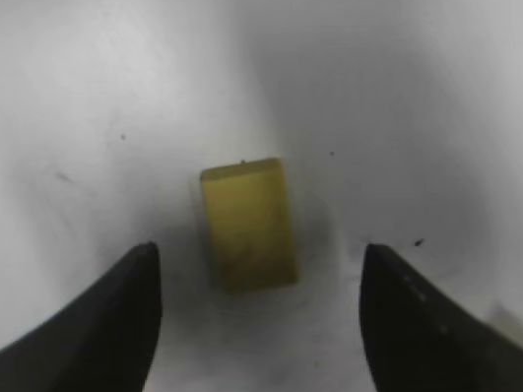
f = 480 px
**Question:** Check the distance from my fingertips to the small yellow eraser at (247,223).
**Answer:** 1.7 cm

